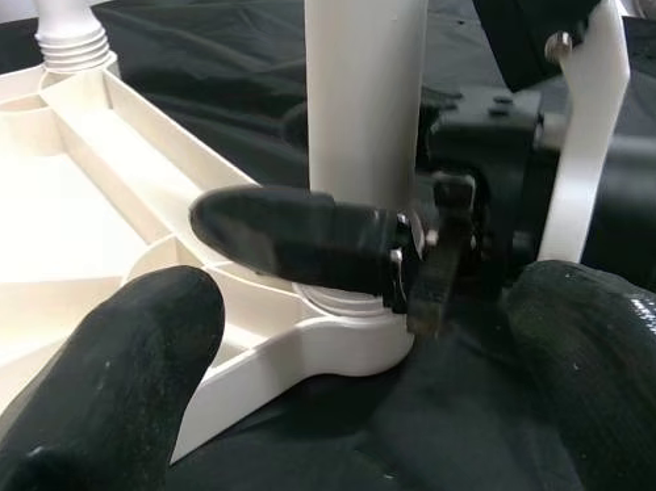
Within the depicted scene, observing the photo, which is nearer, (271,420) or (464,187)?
(464,187)

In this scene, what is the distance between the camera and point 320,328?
0.19 m

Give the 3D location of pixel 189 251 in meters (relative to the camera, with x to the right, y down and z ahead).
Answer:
(-0.057, 0.003, 0.220)

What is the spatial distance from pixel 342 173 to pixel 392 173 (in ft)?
0.05

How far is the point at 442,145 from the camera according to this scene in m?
0.15

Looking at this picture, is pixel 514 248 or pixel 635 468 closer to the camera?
pixel 635 468

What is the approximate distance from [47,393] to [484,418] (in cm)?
15.9

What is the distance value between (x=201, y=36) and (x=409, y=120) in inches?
13.76

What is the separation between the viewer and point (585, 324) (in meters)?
0.07

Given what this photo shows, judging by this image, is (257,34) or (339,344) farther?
(257,34)

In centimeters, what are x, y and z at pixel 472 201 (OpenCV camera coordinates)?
(3.9, -1.2, 14.6)

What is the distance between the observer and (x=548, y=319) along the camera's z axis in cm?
8.7

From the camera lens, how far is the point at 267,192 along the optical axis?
154 mm

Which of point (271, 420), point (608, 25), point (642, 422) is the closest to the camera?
point (642, 422)

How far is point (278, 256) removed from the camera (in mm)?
152

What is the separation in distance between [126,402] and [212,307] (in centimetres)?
3.4

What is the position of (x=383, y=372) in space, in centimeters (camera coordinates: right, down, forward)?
(2.1, 4.8, 20.1)

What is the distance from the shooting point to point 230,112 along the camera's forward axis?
0.38 meters

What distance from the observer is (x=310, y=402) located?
0.626 feet

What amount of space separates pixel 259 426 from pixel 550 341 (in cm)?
12.4

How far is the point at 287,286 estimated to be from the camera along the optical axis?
213mm

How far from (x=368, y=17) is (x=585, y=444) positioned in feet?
0.37

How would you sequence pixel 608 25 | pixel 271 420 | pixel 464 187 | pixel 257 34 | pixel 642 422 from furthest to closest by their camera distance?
pixel 257 34 > pixel 271 420 > pixel 464 187 > pixel 608 25 > pixel 642 422
